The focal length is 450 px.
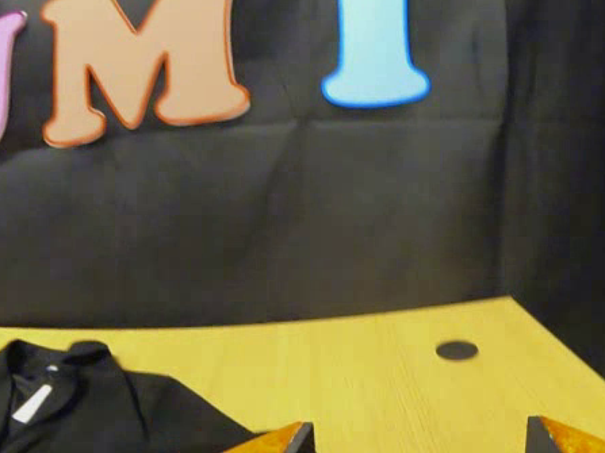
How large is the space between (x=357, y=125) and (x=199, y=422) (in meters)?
0.562

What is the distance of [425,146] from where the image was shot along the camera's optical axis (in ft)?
2.435

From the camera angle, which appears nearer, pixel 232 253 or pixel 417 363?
pixel 417 363

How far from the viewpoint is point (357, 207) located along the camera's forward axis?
74.7 cm

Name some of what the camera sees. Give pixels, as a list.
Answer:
- pale tag [31,403]

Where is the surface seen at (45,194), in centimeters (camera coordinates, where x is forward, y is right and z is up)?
(71.6, -47.7, 7.8)

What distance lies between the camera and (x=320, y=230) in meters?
0.748

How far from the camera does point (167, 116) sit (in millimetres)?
708

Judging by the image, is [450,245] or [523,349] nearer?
[523,349]

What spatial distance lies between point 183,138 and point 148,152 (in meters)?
0.066

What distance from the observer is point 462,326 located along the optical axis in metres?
0.606

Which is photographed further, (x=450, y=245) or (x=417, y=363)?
(x=450, y=245)

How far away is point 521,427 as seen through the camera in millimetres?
355

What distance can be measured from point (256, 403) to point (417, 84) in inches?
24.76

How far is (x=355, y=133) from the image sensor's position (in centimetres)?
73.1

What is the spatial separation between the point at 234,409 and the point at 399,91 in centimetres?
61.8

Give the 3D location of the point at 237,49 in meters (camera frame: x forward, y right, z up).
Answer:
(0.698, -0.123, 0.337)

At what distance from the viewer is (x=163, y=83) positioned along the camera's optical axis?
70.3 centimetres
